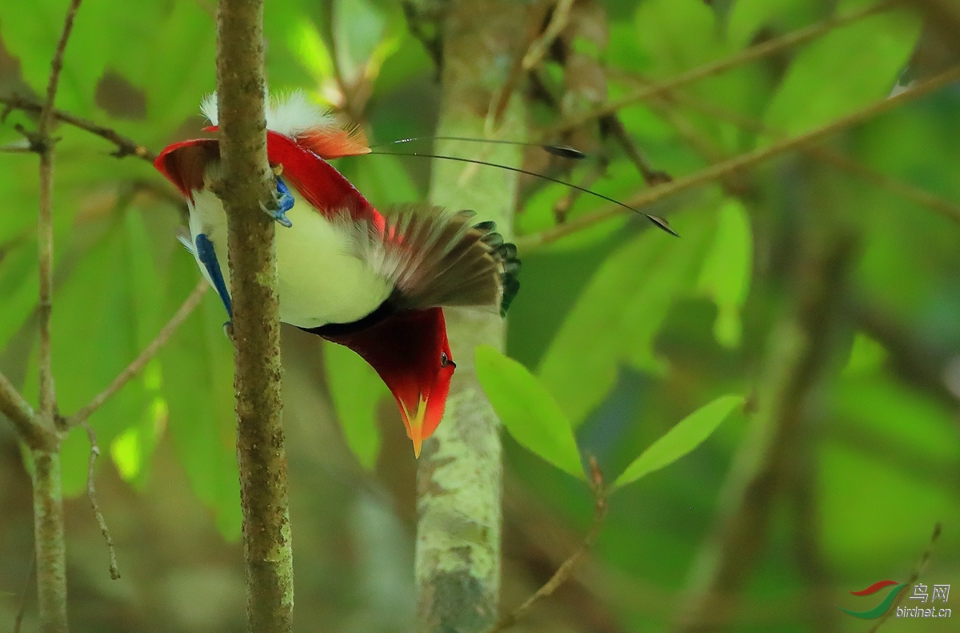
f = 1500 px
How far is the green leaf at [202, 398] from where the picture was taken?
793 mm from the camera.
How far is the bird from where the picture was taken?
572 mm from the camera.
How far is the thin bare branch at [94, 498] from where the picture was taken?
550 mm from the camera.
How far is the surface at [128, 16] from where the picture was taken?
727 mm from the camera.
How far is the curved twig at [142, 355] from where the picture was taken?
629 mm from the camera.
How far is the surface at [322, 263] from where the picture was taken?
565 mm from the camera.
